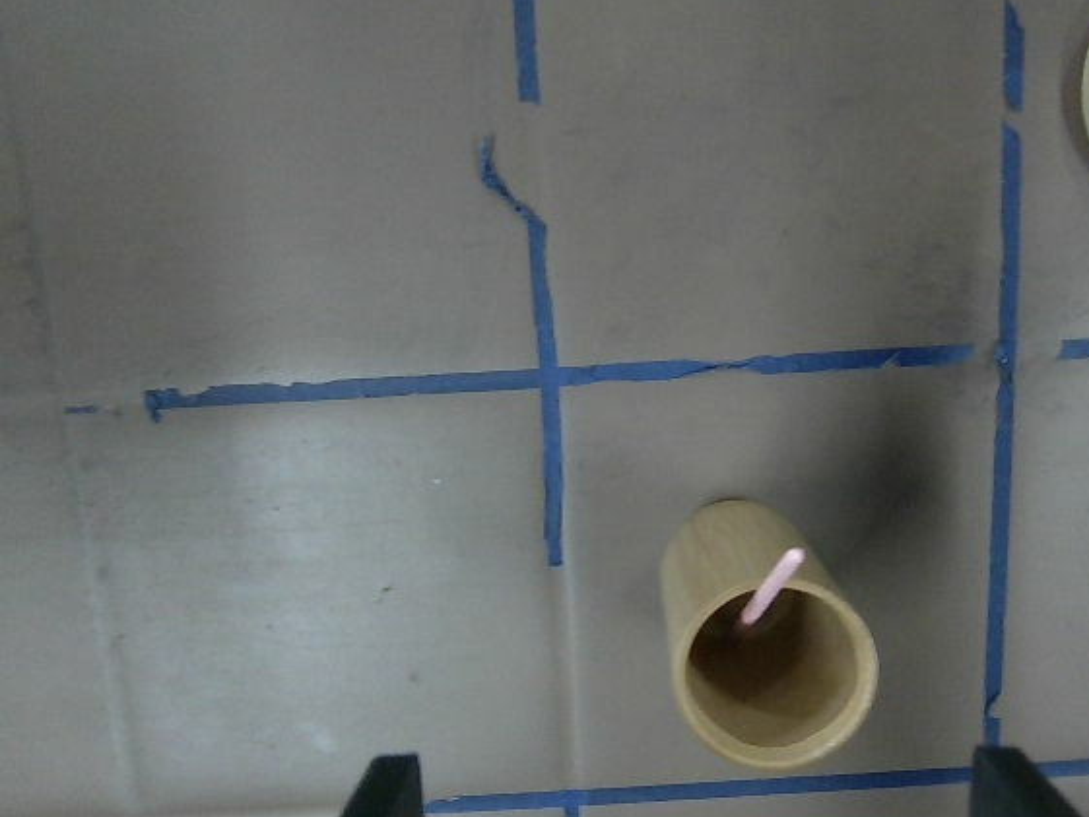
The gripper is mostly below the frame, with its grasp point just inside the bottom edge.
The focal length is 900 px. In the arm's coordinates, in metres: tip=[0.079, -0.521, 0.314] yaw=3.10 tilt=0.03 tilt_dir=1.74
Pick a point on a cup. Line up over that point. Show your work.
Cup: pixel (773, 693)
Going straight down, the gripper lands at: (646, 482)
Error right in the picture ≈ 0.057 m
Error up in the picture ≈ -0.090 m
Picture right, in the arm's axes = (cos(yaw), sin(yaw)) = (cos(3.10), sin(3.10)) = (-0.999, 0.042)
Picture up, in the arm's axes = (-sin(yaw), cos(yaw)) = (-0.042, -0.999)
Move = error right * picture right + error up * picture up = 0.057 * (-0.999, 0.042) + (-0.090) * (-0.042, -0.999) = (-0.053, 0.092) m
Target = tip + move = (0.079, -0.521) + (-0.053, 0.092) = (0.026, -0.429) m
Distance to move = sqrt((-0.053)^2 + 0.092^2) = 0.106 m
Lined up before moving (within 0.02 m)? 0.106 >= 0.02, so no
